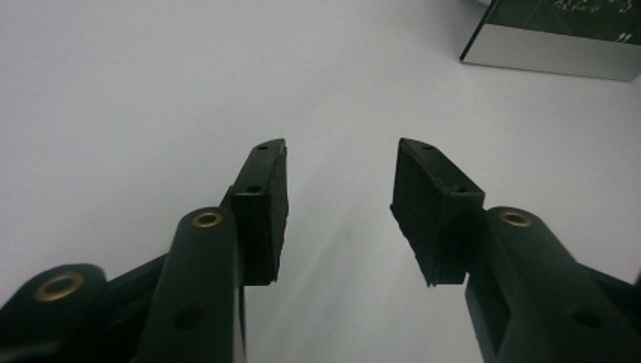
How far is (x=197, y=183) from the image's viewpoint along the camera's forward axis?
16.0 cm

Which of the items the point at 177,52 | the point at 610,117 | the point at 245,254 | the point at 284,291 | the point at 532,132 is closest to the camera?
the point at 245,254

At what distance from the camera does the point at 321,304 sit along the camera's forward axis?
0.14 m

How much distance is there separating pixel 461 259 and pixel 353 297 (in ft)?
0.25

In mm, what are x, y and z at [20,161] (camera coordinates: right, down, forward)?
(-137, -9, 148)

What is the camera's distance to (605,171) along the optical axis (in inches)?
8.64

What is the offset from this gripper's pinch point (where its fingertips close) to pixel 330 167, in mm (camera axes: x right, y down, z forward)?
(1, -3, 72)

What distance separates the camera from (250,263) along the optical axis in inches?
3.34

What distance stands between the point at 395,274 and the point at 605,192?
0.531 feet

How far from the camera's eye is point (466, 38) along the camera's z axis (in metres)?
0.27

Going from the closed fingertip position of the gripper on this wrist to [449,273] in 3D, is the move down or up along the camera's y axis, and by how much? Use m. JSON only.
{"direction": "down", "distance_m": 0.028}

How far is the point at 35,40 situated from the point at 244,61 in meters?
0.11

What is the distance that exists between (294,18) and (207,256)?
0.21 metres

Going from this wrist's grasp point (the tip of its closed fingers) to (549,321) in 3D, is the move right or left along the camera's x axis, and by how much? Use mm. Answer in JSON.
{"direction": "right", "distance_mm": 31}

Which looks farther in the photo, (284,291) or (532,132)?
(532,132)

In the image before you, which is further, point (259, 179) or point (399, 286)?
point (399, 286)

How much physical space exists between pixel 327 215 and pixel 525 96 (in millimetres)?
187

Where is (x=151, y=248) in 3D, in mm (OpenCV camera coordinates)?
(-73, 29, 141)

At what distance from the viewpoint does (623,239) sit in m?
0.20

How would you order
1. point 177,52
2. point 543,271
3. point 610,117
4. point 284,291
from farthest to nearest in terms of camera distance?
point 610,117, point 177,52, point 284,291, point 543,271

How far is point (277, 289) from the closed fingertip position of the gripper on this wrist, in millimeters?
67

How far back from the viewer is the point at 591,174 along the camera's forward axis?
0.709 feet

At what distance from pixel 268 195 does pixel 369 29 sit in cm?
20.8

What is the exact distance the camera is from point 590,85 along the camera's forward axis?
0.27 metres

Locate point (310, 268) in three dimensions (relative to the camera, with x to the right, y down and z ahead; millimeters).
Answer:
(-5, 40, 151)

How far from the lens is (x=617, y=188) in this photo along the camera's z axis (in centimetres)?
21.5

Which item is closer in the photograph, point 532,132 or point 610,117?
point 532,132
